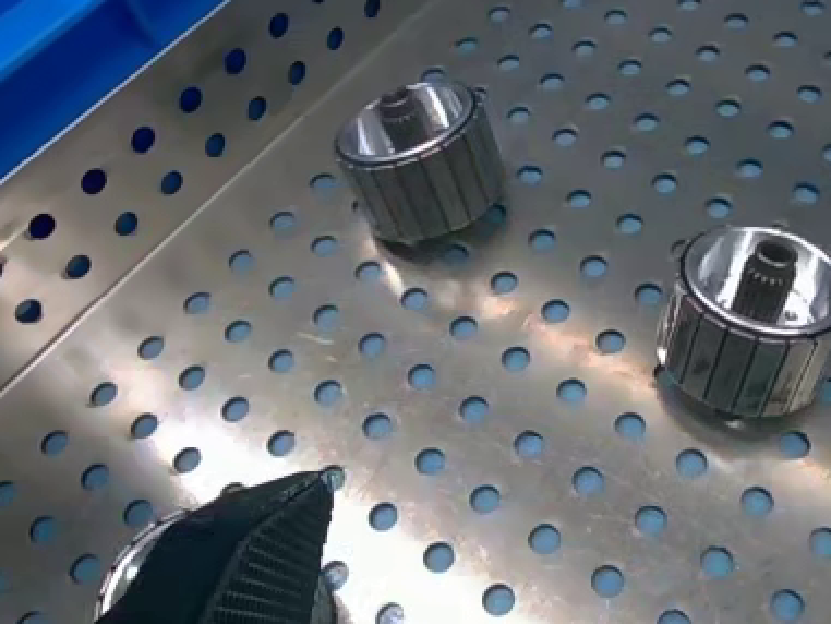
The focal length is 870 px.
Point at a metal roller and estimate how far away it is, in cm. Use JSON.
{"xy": [757, 313], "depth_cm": 17.4}
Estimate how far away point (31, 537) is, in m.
0.191
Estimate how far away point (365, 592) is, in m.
0.181
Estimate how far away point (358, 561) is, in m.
0.184
